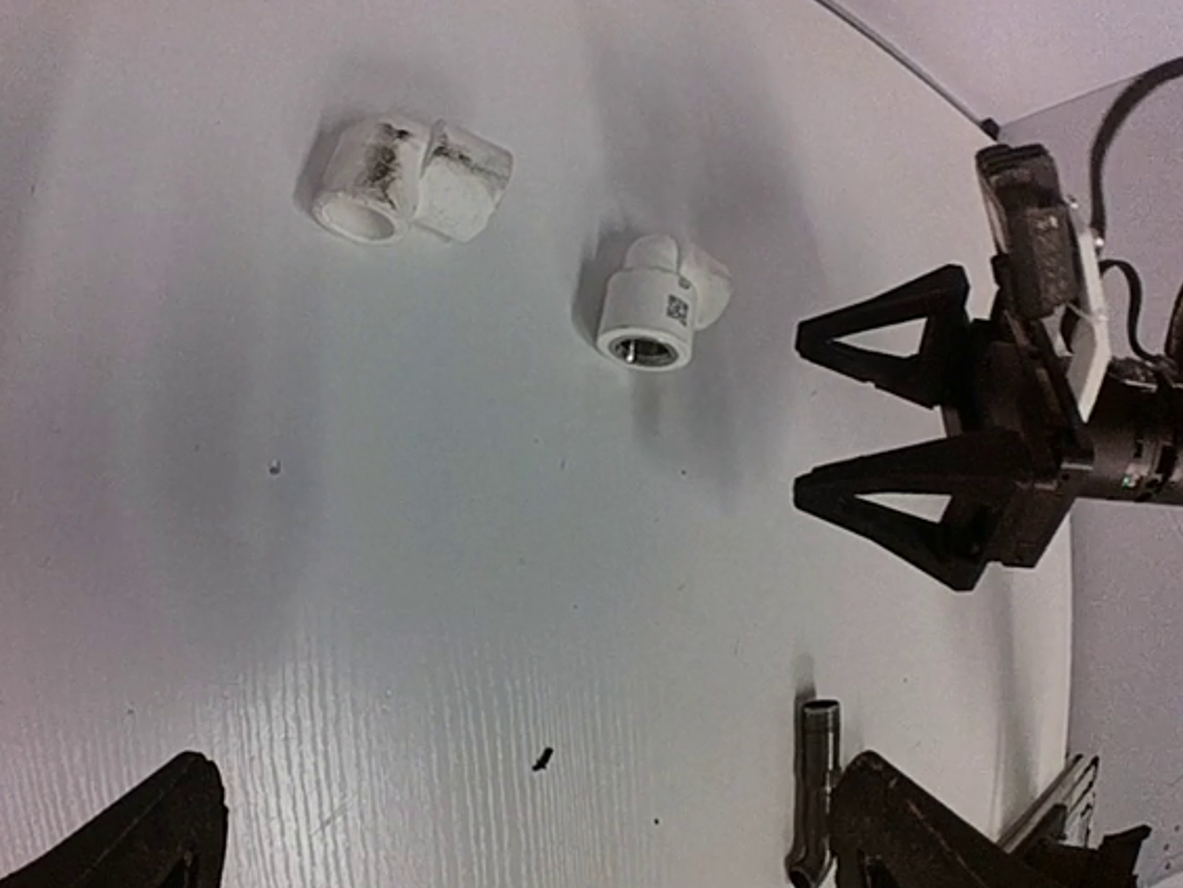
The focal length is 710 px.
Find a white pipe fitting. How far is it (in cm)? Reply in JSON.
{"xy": [671, 290], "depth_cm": 26.7}
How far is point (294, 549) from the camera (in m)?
0.215
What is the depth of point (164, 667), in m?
0.188
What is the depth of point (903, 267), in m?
0.450
